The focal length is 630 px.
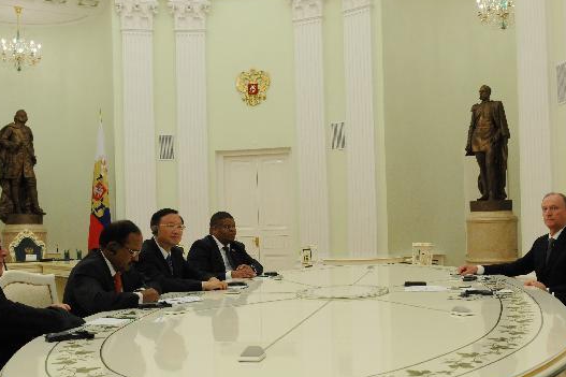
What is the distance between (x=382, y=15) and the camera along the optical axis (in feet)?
36.0

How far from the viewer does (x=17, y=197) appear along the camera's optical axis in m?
11.1

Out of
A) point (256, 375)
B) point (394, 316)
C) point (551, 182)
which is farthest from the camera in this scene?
point (551, 182)

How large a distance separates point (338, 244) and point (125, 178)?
404 cm

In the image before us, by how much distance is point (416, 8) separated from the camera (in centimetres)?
1154

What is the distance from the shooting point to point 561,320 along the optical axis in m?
2.56

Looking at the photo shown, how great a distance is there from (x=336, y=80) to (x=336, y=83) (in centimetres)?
6

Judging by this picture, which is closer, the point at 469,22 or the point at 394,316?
the point at 394,316

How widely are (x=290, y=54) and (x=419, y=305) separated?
913 cm

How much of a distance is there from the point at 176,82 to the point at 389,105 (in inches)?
154

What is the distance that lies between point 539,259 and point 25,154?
9.24 meters

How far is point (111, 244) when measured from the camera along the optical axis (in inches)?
140

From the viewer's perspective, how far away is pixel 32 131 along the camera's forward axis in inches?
497

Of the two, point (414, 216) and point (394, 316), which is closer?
point (394, 316)

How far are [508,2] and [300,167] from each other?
4.27 metres

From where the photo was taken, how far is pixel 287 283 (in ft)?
14.6

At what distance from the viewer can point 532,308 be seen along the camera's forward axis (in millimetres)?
2810

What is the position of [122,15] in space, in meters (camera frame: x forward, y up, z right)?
(11.76, 3.14, -2.92)

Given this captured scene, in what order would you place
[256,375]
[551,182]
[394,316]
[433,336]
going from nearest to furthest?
[256,375] → [433,336] → [394,316] → [551,182]

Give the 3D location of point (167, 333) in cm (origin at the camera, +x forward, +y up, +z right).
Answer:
(250, -58, -46)

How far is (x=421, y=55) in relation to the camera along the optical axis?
11.5 metres

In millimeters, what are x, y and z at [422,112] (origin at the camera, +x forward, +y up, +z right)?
(11464, 1362, 2513)

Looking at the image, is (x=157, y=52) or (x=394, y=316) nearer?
(x=394, y=316)
